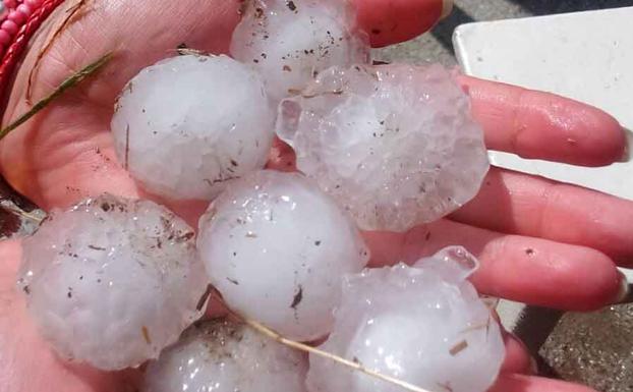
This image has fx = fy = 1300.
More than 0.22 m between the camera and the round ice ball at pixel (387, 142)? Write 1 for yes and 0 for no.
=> 1
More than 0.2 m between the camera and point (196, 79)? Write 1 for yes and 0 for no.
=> 1
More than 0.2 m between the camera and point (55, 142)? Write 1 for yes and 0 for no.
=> 1
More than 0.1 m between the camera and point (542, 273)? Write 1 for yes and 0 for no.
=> 1
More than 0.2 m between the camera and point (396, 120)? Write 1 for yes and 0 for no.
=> 1
